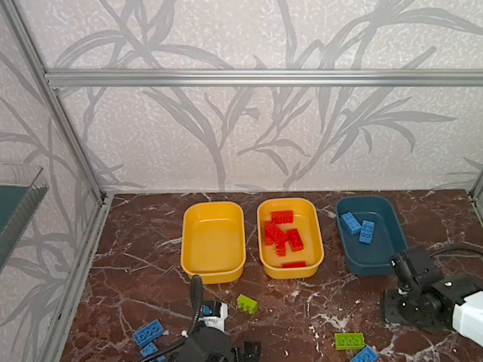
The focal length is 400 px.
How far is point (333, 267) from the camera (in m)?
1.06
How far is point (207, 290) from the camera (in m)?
1.01
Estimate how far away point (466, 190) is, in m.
1.25
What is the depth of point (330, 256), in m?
1.08
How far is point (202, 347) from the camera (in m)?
0.58
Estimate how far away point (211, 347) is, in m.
0.59
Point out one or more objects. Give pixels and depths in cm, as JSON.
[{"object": "red lego", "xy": [294, 236], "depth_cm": 109.9}, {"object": "red lego", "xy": [284, 216], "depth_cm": 114.6}, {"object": "blue lego beside red pair", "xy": [354, 226], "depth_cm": 112.5}, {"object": "red lego", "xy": [270, 229], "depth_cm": 107.4}, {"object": "green lego", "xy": [343, 341], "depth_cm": 91.1}, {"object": "blue lego", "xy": [361, 361], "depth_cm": 88.0}]
